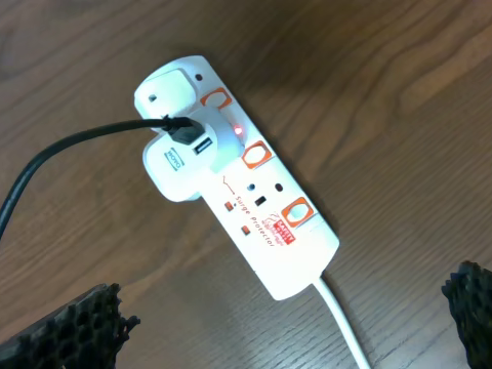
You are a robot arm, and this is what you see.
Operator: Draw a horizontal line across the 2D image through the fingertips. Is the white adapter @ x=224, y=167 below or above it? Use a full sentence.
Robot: The white adapter @ x=224, y=167 appears above the fingertips in the 2D image.
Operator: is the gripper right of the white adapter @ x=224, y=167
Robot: Yep
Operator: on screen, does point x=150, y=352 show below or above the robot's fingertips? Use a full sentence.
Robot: Point x=150, y=352 appears below the robot's fingertips in the photo.
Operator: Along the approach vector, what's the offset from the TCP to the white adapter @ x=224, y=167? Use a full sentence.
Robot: The forward offset of the white adapter @ x=224, y=167 from the gripper's fingertips along the gripper's axis is 149 mm.
